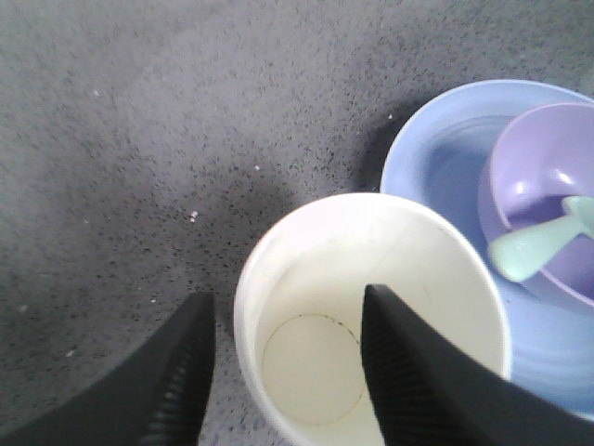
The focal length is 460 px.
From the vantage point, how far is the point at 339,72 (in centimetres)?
35.4

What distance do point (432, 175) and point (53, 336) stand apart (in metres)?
0.252

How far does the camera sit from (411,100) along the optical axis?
34.7 cm

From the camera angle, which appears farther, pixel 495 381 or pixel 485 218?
pixel 485 218

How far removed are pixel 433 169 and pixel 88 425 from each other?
0.940 feet

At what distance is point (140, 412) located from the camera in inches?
2.63

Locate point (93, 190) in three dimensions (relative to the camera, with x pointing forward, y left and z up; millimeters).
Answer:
(296, 122, 10)

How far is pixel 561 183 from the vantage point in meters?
0.309

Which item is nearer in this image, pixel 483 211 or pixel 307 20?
pixel 483 211

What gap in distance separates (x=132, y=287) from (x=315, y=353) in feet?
0.369

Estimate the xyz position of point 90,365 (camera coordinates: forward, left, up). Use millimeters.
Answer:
(249, 104, -86)

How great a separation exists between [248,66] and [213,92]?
3.6 centimetres

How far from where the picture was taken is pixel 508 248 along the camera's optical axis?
0.217 metres

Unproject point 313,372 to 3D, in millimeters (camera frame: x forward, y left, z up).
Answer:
(243, -16, -88)

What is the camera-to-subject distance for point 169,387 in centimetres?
7.8

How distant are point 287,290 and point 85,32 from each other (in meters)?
0.271

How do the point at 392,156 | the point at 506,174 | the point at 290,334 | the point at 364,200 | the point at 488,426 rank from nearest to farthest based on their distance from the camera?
the point at 488,426
the point at 364,200
the point at 290,334
the point at 392,156
the point at 506,174

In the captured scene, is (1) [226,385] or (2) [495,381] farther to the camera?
(1) [226,385]

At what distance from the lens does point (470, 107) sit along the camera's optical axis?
0.324 m

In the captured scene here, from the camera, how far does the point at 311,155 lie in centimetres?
31.8

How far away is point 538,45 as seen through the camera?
15.00 inches

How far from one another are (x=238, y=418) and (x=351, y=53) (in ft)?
0.895

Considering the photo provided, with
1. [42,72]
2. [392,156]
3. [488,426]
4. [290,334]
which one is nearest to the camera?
[488,426]
